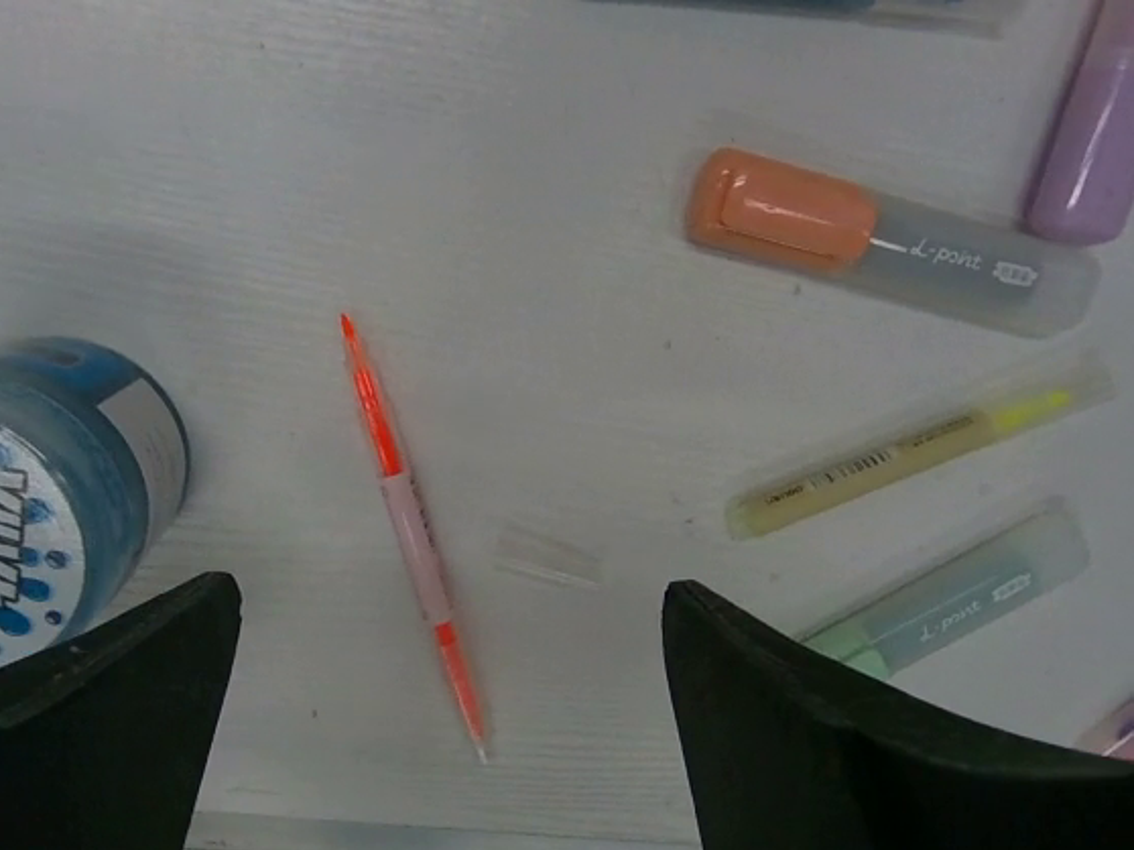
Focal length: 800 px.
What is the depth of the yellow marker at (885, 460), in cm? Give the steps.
Actual size ≈ 12.4 cm
Edge pixels: (730, 522), (1107, 373)
Apparent size = √((1107 - 730)² + (522 - 373)²) = 405 px
Depth = focal length × actual size / apparent size = 800 × 12.4 / 405 = 24.5 cm
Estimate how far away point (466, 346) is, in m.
0.218
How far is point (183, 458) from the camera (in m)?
0.215
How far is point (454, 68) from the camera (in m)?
0.196
